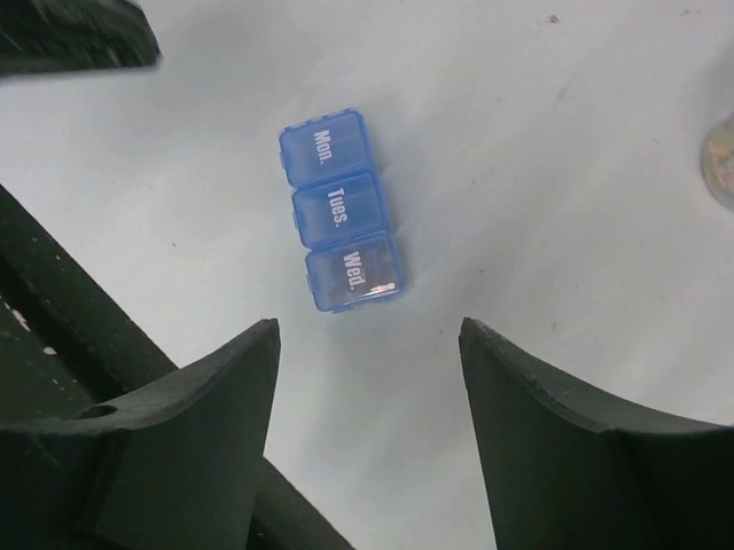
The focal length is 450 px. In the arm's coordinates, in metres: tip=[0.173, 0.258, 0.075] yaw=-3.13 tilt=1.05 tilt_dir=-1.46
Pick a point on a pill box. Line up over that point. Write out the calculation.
Pill box: pixel (356, 272)
Spot straight below the gripper: (392, 333)
Error right in the picture ≈ -0.013 m
Error up in the picture ≈ 0.026 m
Picture right, in the arm's axes = (cos(yaw), sin(yaw)) = (cos(-3.13), sin(-3.13)) = (-1.000, -0.012)
Picture up, in the arm's axes = (-sin(yaw), cos(yaw)) = (0.012, -1.000)
Move = error right × picture right + error up × picture up = -0.013 × (-1.000, -0.012) + 0.026 × (0.012, -1.000) = (0.013, -0.026) m
Target = tip + move = (0.173, 0.258) + (0.013, -0.026) = (0.186, 0.232) m
Distance to move = √(0.013² + (-0.026)²) = 0.029 m
Lined up before moving (within 0.02 m)? 0.029 ≥ 0.02, so no
